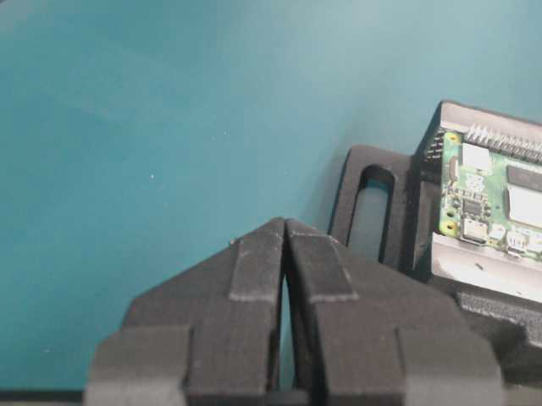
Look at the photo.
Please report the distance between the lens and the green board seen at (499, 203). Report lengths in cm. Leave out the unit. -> 22.1
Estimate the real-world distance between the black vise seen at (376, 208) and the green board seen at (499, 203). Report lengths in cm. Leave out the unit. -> 7.2
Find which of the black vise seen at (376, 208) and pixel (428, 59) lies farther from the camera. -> pixel (428, 59)
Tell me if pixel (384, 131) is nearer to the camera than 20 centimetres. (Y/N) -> N.
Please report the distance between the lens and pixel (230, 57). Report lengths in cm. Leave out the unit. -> 33.5
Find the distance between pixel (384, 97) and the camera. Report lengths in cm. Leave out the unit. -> 33.0
